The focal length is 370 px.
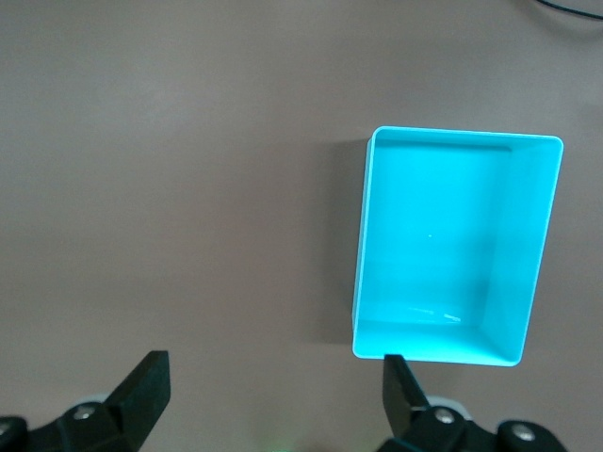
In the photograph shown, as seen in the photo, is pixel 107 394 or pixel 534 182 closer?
pixel 534 182

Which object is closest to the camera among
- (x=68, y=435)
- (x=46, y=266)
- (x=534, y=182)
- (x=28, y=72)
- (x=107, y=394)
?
(x=68, y=435)

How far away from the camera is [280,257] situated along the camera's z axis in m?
0.595

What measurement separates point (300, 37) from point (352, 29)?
77 mm

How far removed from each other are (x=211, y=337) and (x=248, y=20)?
1.661 ft

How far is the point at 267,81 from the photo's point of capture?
539 mm

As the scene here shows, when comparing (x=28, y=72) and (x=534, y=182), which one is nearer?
(x=534, y=182)

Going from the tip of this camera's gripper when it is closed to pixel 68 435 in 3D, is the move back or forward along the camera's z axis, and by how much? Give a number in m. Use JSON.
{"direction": "back", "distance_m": 0.068}

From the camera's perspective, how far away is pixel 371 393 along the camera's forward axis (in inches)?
25.35

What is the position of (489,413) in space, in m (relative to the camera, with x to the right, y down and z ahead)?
(0.334, 0.335, 0.649)

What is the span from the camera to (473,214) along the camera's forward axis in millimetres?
575

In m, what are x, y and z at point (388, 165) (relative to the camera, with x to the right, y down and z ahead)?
(0.130, -0.096, 0.560)

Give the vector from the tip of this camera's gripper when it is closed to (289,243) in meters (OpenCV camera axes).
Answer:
(-0.012, -0.034, 0.426)

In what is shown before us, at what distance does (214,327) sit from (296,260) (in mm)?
185

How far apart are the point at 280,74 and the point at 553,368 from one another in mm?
672

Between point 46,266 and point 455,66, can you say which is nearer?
point 455,66

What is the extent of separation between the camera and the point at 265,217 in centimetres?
58.2

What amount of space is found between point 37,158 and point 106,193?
11.9cm

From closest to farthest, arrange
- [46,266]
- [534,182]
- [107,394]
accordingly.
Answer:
[534,182], [46,266], [107,394]

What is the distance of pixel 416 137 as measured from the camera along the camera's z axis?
507 millimetres

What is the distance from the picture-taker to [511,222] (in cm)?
55.3

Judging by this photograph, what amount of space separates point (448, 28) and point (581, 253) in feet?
1.357

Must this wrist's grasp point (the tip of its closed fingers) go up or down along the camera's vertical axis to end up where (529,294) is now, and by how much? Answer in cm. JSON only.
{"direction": "down", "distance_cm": 3.3}

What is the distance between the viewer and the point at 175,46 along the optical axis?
53.1cm

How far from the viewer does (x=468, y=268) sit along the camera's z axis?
0.594 meters

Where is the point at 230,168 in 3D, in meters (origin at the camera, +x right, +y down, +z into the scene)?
(-0.114, -0.092, 0.566)

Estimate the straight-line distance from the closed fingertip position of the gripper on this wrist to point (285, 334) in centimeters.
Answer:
47.6
